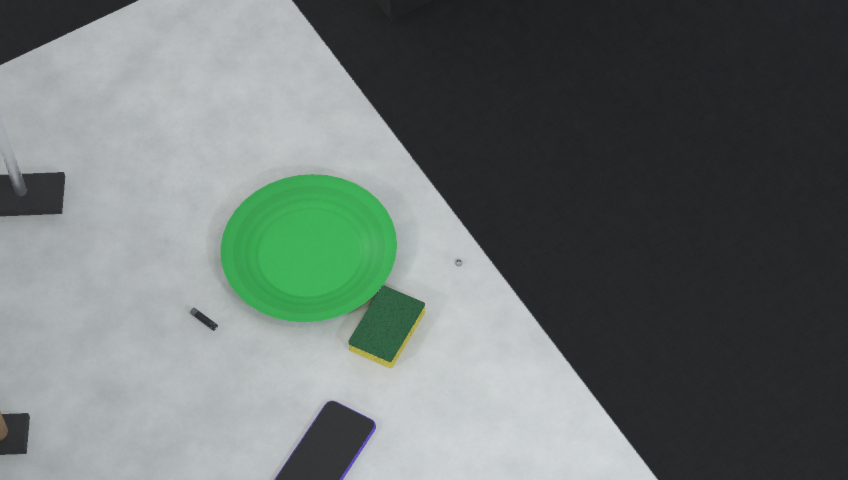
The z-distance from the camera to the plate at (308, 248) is 2.77 m.
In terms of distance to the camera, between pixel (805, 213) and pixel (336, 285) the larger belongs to pixel (805, 213).
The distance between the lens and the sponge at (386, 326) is 2.67 m.
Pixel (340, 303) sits 2.71 m from the camera.
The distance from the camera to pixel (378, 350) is 2.65 m.
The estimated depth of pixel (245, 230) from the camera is 2.78 m.
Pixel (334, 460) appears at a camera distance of 2.58 m.
